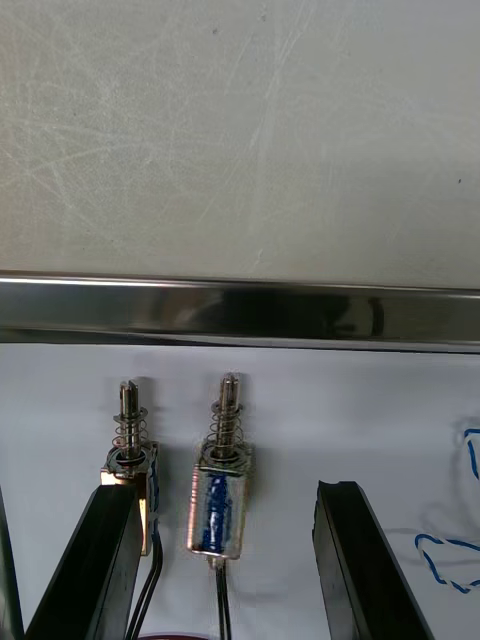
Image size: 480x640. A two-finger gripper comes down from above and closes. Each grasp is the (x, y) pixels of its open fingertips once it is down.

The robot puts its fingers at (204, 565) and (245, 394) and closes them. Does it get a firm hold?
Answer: Yes

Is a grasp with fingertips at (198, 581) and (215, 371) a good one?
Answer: Yes

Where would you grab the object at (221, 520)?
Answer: [[194, 399], [248, 568]]

